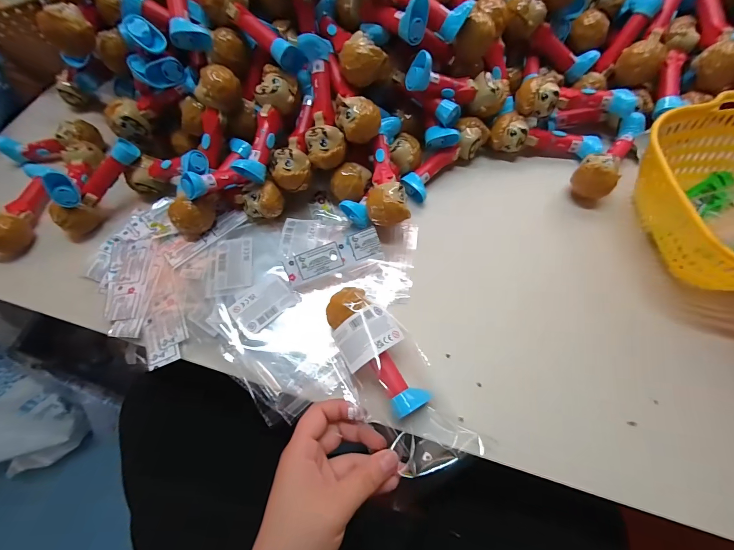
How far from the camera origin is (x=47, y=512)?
107.5cm

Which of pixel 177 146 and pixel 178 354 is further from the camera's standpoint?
pixel 177 146

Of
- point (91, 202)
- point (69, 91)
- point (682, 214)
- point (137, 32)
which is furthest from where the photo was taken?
point (69, 91)

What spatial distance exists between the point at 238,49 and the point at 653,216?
0.47 m

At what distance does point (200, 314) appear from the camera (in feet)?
1.10

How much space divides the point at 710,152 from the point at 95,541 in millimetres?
1917

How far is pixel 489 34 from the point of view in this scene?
1.139 feet

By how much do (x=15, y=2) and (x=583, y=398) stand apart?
87.1 centimetres

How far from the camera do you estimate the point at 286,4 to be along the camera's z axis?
1.232 feet

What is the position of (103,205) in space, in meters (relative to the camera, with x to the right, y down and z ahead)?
(-0.319, -0.084, 0.397)

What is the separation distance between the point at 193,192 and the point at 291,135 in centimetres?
12.2

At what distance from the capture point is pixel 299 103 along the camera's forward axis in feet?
1.21

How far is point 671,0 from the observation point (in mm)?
374

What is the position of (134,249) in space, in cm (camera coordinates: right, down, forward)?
(-26.6, -2.9, 37.5)

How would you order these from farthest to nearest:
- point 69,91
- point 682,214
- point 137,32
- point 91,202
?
point 69,91
point 91,202
point 137,32
point 682,214

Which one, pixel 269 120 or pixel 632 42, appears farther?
pixel 632 42

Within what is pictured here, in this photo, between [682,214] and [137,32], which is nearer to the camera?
[682,214]

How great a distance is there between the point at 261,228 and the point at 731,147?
21.20 inches

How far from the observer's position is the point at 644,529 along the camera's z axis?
18.98 inches

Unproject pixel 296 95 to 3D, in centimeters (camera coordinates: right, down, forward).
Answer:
(-7.7, -19.8, 36.2)

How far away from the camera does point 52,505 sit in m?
1.08

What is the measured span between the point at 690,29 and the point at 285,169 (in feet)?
1.58

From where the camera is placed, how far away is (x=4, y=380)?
0.77m
